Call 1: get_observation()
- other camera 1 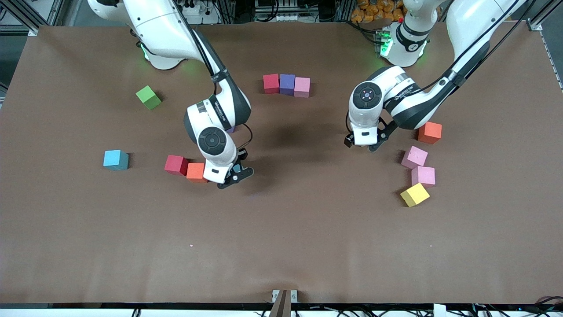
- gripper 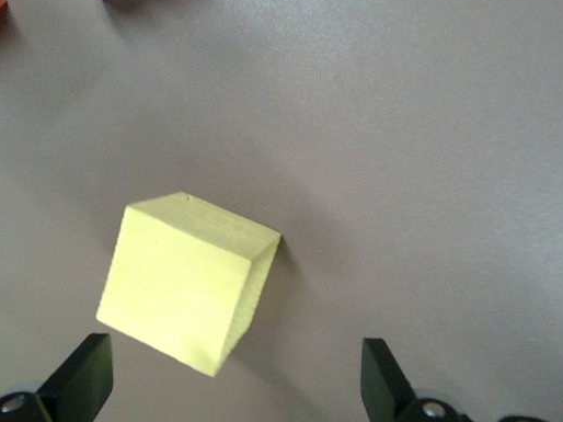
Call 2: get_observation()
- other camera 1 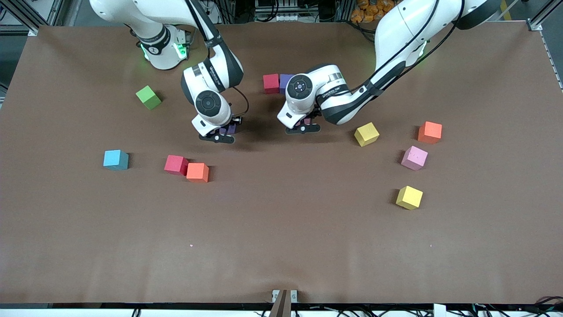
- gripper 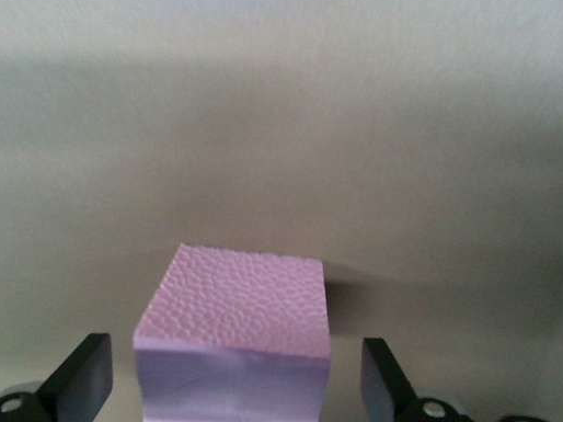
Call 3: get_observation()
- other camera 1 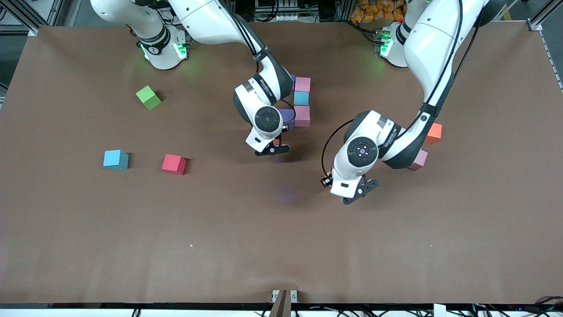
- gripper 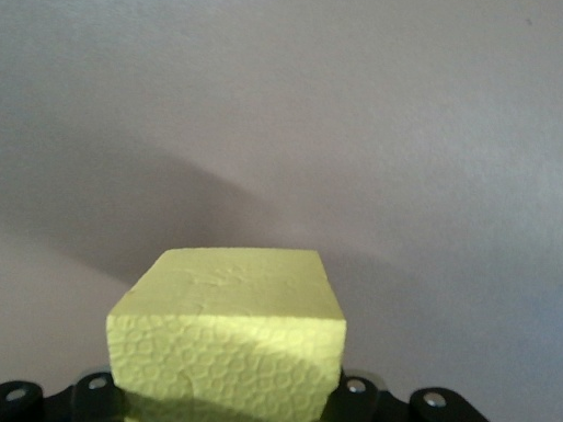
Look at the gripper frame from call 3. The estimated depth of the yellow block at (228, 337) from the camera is 10.6 centimetres.
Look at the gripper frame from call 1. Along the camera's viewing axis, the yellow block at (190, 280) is 18.5 centimetres out.
